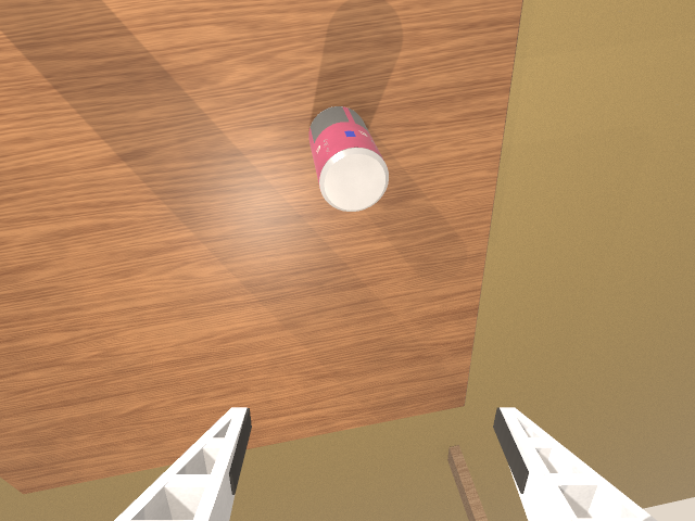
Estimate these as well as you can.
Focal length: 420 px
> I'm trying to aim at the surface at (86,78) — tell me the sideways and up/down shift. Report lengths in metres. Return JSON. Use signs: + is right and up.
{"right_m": -0.259, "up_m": 0.087}
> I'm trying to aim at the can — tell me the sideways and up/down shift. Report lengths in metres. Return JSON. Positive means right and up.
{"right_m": -0.005, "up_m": 0.022}
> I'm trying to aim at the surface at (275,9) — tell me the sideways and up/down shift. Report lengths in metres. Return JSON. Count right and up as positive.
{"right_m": -0.073, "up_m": 0.148}
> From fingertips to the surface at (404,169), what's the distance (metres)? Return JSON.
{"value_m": 0.435}
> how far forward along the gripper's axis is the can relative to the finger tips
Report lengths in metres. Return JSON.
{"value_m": 0.281}
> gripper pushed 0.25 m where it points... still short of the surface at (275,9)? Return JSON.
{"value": true}
